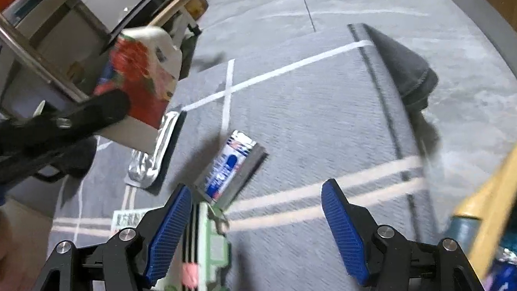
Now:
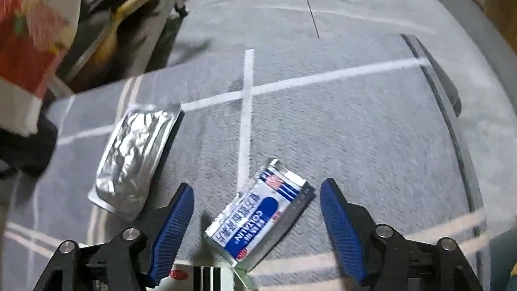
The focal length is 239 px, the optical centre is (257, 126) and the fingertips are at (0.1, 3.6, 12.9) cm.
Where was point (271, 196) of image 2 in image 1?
[233, 154]
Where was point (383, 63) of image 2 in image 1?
[327, 51]
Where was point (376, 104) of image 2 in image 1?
[316, 84]
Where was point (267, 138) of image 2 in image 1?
[239, 120]
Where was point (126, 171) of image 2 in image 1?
[147, 155]
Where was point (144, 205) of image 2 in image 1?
[157, 175]
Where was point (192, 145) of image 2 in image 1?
[192, 132]
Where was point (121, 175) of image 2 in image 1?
[143, 159]
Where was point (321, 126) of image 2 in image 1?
[274, 106]
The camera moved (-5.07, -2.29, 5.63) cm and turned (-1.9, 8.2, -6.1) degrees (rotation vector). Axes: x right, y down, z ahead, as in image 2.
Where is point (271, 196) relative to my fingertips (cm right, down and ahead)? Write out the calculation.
In image 1: (233, 154)
Lens distortion: small
Without the rotation = (233, 154) rotated by (1.9, -8.2, 6.1) degrees = (195, 142)
Shift in x = 195 - 271 = -76 px
Pixels from centre = 195 - 257 = -62 px
Depth = (focal length · move right - pixels from centre · move ahead) / shift = (239 · (-5.07) - (-62) · 5.63) / (-76) = (-1211.73 - (-349.06)) / (-76) = -862.67 / (-76) = 11.4 cm
Right of the camera = (x - centre x) · depth / focal length = (271 - 257) · 11.4 / 239 = 0.7 cm
Down from the camera = (y - centre y) · depth / focal length = (196 - 126) · 11.4 / 239 = 3.3 cm
Offset = (right, down, depth) - fingertips = (0.7, 3.3, 11.4) - (0.1, 3.6, 12.9) = (0.6, -0.3, -1.5) cm
Would closing now pinch that exact spot? yes
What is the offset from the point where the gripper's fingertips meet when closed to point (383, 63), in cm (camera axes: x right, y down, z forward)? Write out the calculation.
In image 1: (327, 51)
Lens distortion: too large to triangulate
Depth ≈ 15.2 cm
Right of the camera ≈ 9.1 cm
Down from the camera ≈ -4.6 cm
Offset = (right, down, depth) - fingertips = (9.1, -4.6, 15.2) - (0.1, 3.6, 12.9) = (9.0, -8.2, 2.3) cm
Would closing now pinch that exact spot? no
